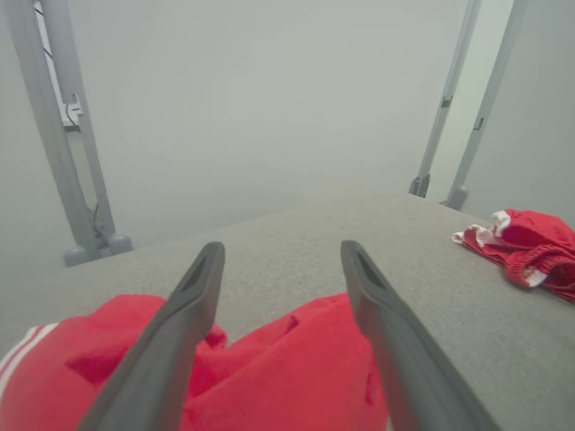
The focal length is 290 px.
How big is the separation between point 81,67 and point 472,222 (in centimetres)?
65.0

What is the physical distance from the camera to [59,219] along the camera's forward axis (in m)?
0.503

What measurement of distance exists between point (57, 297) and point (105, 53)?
38.8 centimetres

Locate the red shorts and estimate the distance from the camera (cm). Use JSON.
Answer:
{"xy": [275, 370], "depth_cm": 12.7}

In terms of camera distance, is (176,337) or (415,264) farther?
(415,264)

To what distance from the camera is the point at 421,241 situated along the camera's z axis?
38.1 centimetres

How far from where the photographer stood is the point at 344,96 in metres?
0.751

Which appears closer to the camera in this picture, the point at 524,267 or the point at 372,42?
the point at 524,267

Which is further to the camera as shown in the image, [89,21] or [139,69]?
[139,69]

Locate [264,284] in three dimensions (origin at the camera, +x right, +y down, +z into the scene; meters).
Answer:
(-0.022, 0.067, 0.281)

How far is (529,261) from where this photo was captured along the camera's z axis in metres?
0.304

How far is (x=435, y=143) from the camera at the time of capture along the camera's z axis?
3.386ft

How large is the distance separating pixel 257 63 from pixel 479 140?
2.471 feet

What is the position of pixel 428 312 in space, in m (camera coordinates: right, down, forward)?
(0.127, 0.088, 0.259)

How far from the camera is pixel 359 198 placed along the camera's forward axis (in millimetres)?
515

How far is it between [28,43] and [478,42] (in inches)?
43.15

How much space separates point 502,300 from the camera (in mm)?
285

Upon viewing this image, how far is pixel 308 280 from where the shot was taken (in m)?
0.291
